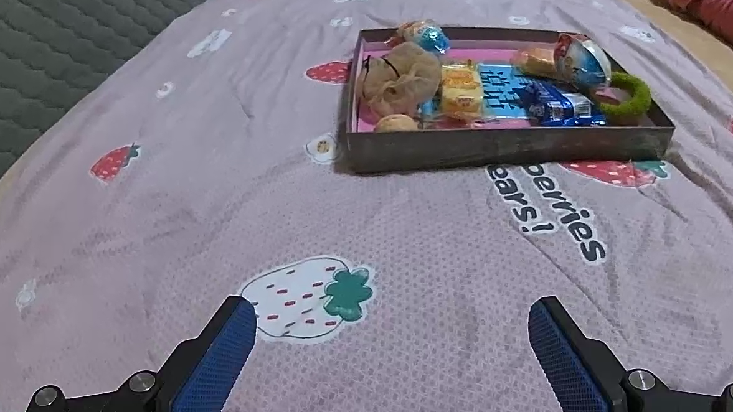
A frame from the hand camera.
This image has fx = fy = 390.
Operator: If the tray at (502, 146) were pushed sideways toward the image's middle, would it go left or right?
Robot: left
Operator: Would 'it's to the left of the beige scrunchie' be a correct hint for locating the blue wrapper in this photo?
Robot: no
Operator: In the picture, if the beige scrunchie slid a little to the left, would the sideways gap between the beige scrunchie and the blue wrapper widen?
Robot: yes
